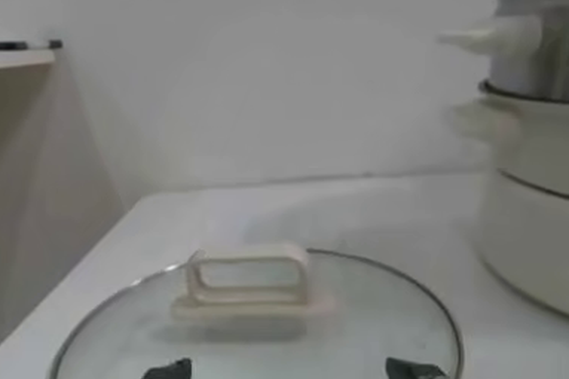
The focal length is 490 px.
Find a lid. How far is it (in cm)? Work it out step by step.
Pixel: (278, 342)
Edge pixels: (55, 362), (447, 312)
Apparent span = √((447 − 55)² + (362 − 312)²) = 395 px
True span ≈ 28.5 cm
Depth = focal length × true span ÷ apparent span = 490 × 28.5 ÷ 395 = 35.4 cm
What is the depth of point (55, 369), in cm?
33.8
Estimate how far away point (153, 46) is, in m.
0.646
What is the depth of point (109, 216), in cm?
74.4
